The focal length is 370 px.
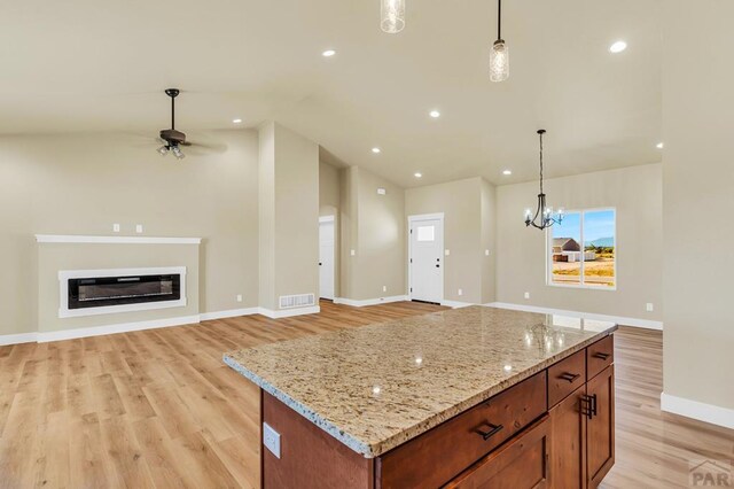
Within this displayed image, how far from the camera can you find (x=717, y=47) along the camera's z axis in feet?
8.69

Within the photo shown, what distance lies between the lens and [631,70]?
3.89 meters

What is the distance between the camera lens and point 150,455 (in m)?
2.29

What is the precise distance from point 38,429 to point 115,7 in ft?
9.89

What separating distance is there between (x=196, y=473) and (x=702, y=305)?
12.0ft

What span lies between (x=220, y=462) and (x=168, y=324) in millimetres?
4456

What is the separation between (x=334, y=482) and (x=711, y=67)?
3.67 metres

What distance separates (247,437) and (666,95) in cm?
406

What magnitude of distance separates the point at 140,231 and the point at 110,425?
13.0 ft

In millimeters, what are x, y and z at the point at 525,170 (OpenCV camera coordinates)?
(2996, -1395, 6902)

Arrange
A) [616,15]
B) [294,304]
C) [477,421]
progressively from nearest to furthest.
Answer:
[477,421], [616,15], [294,304]

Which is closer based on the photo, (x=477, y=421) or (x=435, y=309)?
(x=477, y=421)

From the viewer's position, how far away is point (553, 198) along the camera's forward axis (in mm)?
7109

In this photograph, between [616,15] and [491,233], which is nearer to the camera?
[616,15]

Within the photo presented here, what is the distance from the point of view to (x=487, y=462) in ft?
3.40

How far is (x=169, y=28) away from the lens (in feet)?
9.70

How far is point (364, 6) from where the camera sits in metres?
3.32

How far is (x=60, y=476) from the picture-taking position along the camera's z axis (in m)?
2.07

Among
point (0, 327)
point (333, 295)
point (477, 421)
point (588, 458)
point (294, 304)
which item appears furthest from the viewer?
point (333, 295)

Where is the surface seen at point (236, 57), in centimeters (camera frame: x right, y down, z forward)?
(-134, -192, 377)

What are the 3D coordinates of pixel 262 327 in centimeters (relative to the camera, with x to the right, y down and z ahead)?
(-168, 134, 588)

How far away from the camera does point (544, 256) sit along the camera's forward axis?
7227mm

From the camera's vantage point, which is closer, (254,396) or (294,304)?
(254,396)
